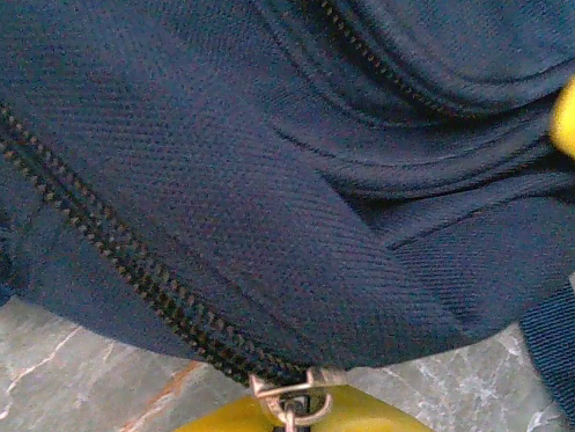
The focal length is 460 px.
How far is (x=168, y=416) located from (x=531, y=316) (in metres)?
0.114

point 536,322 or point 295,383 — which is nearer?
point 295,383

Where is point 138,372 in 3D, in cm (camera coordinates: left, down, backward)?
(3.9, 4.1, -11.8)

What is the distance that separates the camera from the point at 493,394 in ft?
0.439

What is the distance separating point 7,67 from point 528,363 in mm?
155

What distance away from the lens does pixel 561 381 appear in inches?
5.43

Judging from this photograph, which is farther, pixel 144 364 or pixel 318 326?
pixel 144 364

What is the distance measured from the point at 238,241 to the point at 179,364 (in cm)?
6.8

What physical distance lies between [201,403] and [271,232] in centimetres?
7.2

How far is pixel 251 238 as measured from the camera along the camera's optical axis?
0.221 ft

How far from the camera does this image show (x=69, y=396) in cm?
11.3

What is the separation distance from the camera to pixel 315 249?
0.222 feet

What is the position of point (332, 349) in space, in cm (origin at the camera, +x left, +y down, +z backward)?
(-0.7, 2.0, -6.7)

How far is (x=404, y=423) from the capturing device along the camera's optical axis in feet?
0.237

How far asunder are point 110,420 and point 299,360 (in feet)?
0.233

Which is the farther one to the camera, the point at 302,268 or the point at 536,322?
the point at 536,322

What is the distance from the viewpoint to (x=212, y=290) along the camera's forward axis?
69 mm

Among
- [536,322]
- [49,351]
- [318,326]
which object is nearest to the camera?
[318,326]

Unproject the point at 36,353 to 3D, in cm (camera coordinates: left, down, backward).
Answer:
(6.5, 3.6, -11.5)

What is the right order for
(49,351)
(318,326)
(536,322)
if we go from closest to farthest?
1. (318,326)
2. (49,351)
3. (536,322)

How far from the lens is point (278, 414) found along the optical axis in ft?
0.224

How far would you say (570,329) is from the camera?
0.472 feet
